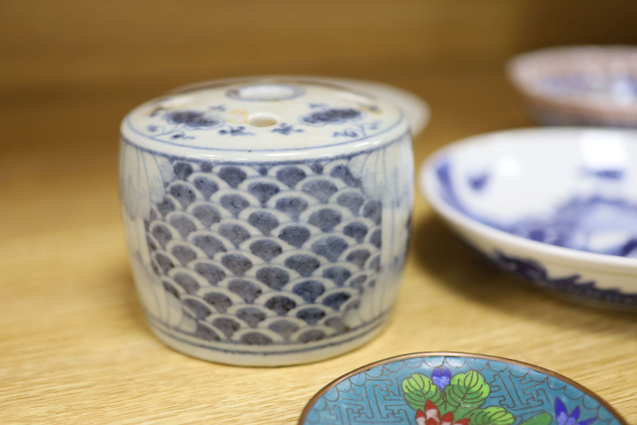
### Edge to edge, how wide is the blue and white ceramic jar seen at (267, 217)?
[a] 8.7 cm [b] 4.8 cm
a

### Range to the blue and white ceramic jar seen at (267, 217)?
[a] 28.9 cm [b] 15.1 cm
a

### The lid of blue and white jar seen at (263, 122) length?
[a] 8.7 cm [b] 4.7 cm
a

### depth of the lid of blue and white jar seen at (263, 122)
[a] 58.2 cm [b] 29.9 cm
b

